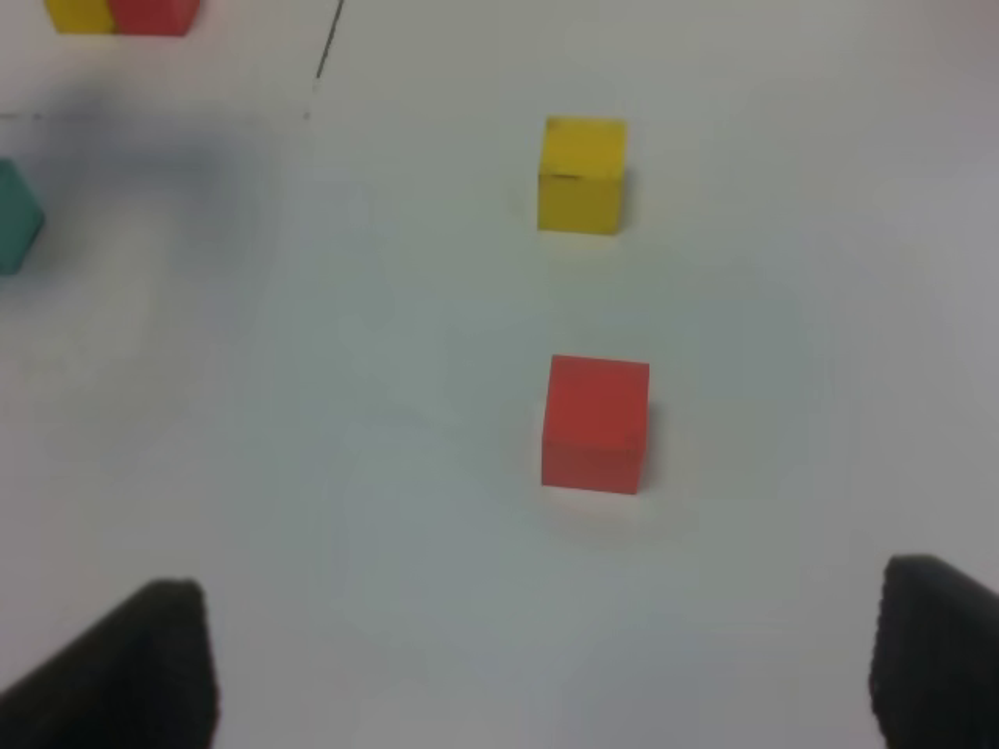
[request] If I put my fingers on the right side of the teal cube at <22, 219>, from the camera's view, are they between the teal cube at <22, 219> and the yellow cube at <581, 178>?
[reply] yes
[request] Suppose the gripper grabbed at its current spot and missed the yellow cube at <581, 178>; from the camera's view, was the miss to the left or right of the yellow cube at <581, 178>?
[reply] left
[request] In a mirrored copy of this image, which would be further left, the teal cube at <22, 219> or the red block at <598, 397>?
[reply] the red block
